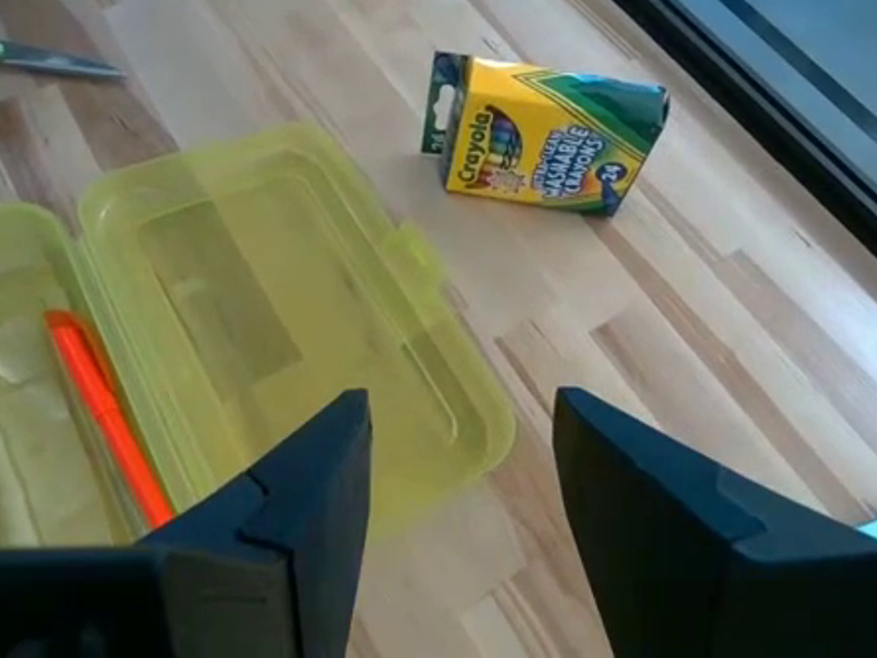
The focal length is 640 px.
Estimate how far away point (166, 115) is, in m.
0.376
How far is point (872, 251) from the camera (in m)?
0.379
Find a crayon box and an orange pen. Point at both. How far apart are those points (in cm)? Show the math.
Crayon box: pixel (546, 136), depth ~ 32.2 cm
Orange pen: pixel (69, 333), depth ~ 30.6 cm
Gap in the image plane ~ 25.3 cm
Depth gap = 32.2 - 30.6 = 1.6 cm
Straight-line distance = sqrt(gap in the image plane**2 + depth gap**2) = sqrt(25.3**2 + 1.6**2) = 25.4 cm
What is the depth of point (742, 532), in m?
0.060
